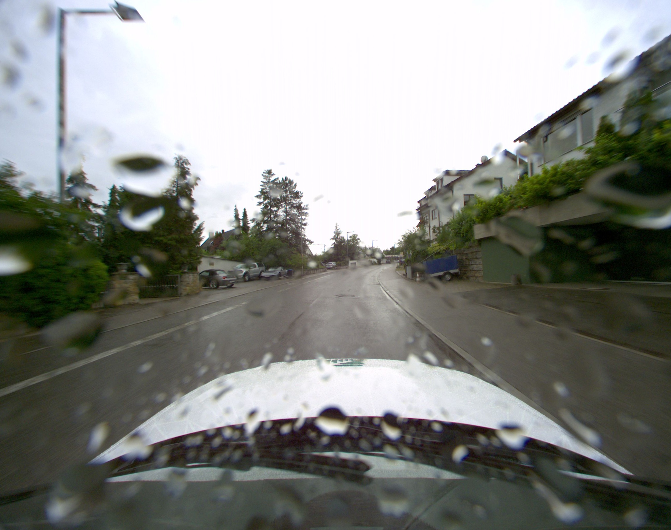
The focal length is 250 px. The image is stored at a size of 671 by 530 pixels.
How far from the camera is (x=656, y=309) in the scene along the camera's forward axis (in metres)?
5.48

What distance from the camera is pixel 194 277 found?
564 inches

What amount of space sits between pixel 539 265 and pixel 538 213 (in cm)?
251

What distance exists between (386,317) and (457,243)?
14317 millimetres

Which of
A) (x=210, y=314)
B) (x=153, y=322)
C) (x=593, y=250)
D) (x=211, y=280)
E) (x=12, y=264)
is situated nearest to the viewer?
(x=12, y=264)

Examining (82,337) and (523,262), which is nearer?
(82,337)

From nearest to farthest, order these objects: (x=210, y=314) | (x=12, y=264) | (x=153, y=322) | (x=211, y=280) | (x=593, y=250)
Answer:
(x=12, y=264)
(x=153, y=322)
(x=210, y=314)
(x=593, y=250)
(x=211, y=280)

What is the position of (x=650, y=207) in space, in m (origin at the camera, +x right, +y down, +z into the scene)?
(9.68, -1.73, 7.83)

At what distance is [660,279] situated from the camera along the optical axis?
29.0 feet

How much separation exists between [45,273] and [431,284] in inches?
631

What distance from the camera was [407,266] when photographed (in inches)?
901

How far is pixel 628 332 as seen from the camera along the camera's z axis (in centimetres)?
438

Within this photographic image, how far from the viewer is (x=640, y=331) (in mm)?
4429

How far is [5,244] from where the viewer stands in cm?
469

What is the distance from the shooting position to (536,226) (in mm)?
10568

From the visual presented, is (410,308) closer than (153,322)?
No

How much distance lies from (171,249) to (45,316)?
925cm

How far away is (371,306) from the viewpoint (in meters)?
9.30

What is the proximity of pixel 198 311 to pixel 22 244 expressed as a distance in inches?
169

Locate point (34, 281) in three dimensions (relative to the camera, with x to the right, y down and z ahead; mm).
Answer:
(-6343, 375, 5216)

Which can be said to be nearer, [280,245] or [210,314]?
[210,314]

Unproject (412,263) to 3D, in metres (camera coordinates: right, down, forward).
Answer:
(6.25, -0.01, 21.63)

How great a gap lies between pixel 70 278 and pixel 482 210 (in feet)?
51.8
